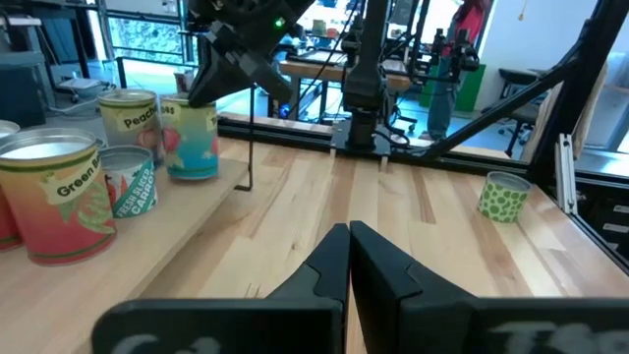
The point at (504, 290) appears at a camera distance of 36.2 centimeters.
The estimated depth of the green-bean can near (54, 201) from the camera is 24.6 centimeters.
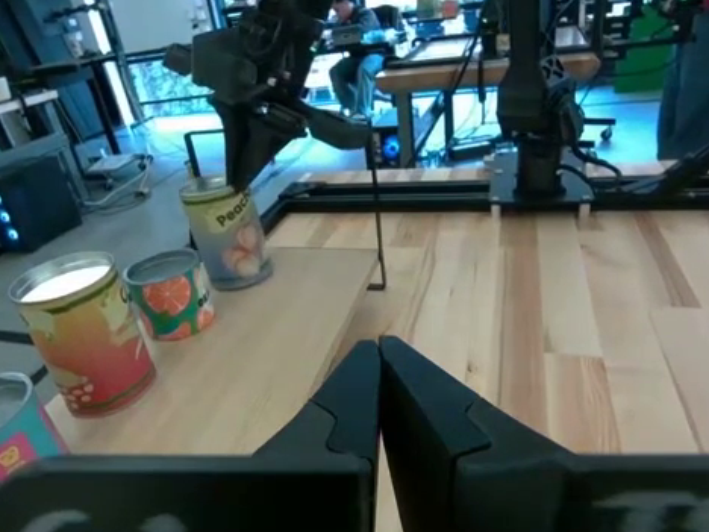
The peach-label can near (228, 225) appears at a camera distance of 45.6 centimeters.
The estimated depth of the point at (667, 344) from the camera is 41.1 centimeters.
